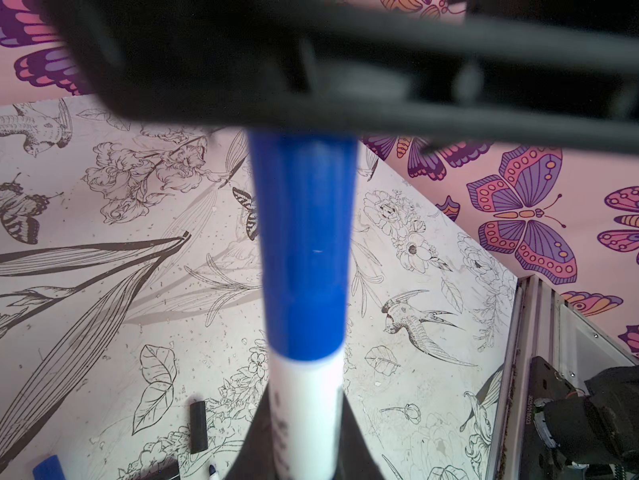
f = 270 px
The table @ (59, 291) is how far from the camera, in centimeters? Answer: 24.1 cm
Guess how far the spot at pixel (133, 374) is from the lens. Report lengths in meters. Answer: 0.233 m
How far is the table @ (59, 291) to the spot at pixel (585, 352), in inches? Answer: 31.1 in
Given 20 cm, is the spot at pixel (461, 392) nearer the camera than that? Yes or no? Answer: no
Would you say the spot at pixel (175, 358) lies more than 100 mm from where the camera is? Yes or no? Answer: yes
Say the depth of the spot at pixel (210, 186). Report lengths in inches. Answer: 15.1 in
